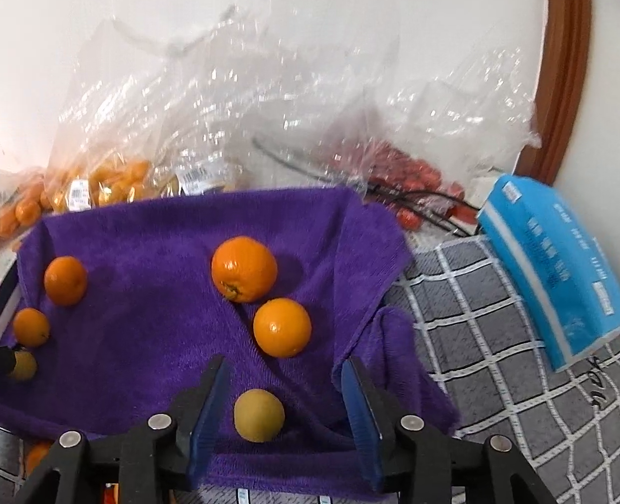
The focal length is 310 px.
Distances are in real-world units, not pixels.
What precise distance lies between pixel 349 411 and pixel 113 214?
0.856ft

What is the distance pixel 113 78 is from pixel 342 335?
334 mm

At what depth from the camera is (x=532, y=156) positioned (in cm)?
39.5

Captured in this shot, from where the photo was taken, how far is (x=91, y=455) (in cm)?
5.2

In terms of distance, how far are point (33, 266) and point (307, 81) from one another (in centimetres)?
29.5

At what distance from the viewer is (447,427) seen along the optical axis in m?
0.14

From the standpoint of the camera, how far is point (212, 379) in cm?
9.1

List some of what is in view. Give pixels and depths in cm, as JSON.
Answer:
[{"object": "purple towel", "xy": [160, 255], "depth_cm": 23.9}, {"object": "yellow fruit", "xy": [259, 416], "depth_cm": 13.2}]

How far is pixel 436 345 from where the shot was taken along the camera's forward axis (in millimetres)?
187

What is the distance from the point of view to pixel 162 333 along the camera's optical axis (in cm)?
18.6

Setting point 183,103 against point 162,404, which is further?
point 183,103

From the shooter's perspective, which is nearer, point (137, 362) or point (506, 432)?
point (506, 432)

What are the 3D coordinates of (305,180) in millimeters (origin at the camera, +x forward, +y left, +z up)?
(280, 3, 66)

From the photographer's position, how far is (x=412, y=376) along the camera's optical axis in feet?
0.45

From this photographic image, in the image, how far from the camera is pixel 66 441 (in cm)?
5.0

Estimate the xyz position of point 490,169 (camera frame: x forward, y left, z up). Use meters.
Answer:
(0.361, -0.247, 0.119)

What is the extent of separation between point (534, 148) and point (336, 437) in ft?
1.67

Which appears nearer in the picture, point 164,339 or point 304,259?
point 164,339
